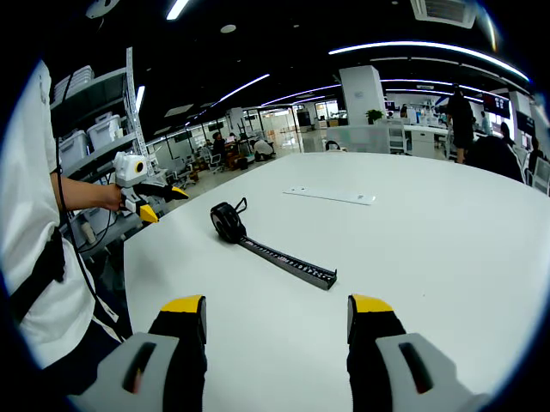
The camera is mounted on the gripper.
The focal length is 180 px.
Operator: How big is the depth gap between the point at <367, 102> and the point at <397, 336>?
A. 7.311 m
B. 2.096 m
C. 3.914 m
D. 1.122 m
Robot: C
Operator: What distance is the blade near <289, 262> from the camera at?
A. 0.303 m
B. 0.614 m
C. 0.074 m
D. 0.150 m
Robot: A
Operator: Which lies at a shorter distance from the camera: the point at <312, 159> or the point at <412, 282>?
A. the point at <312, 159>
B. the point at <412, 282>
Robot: B
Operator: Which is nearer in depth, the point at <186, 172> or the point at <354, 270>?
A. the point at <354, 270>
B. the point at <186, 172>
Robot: A
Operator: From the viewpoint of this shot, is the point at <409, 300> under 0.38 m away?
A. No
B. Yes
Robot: B
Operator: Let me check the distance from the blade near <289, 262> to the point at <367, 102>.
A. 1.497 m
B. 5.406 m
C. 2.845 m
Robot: B
